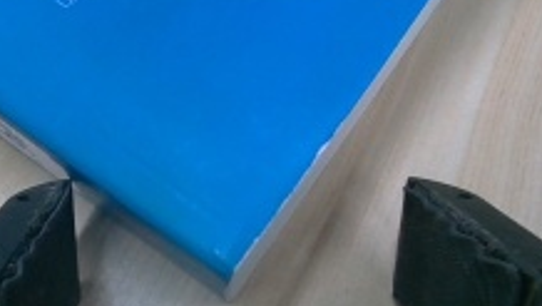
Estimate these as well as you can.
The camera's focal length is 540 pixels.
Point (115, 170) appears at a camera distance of 7.7 cm.
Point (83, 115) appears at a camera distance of 7.9 cm.
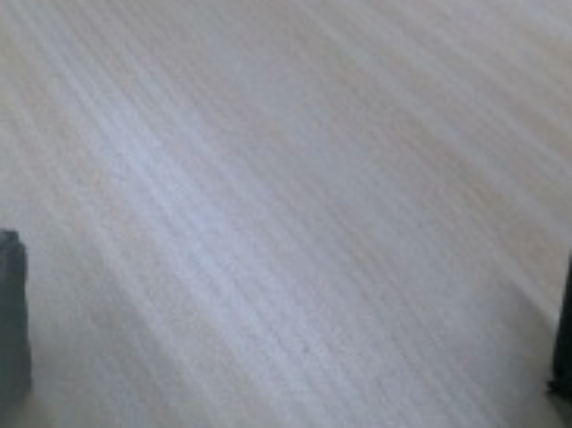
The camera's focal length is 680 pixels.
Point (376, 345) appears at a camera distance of 10.5 cm.
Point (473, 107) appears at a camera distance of 13.0 cm.
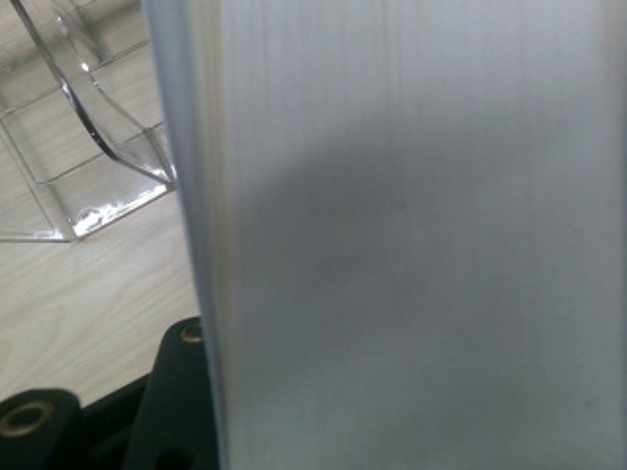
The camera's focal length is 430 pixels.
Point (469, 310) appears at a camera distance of 6.1 cm.
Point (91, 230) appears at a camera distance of 29.6 cm.
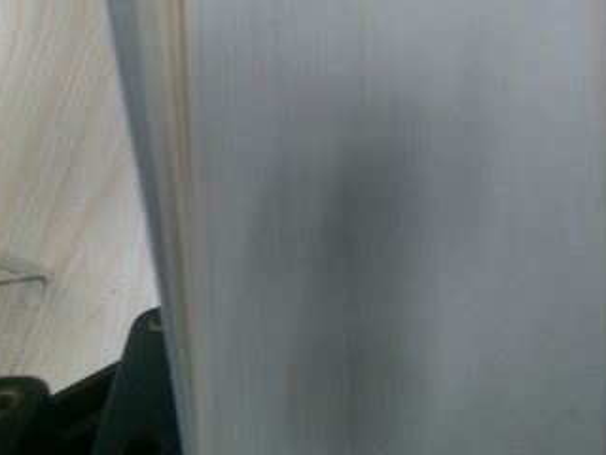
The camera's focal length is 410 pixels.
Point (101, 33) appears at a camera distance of 27.3 cm.
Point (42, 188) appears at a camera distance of 26.5 cm.
